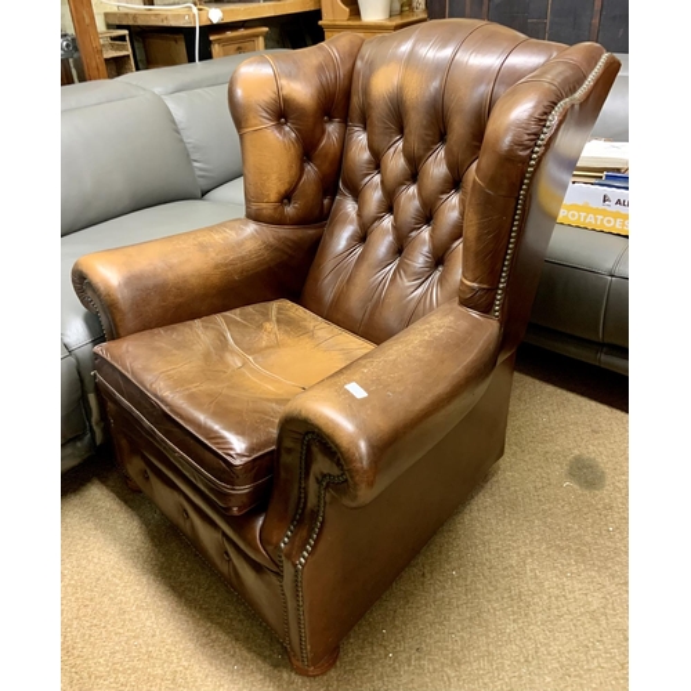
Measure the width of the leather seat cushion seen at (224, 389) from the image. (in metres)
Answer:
0.50
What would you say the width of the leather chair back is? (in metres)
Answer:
0.75
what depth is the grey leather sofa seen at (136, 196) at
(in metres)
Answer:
2.65
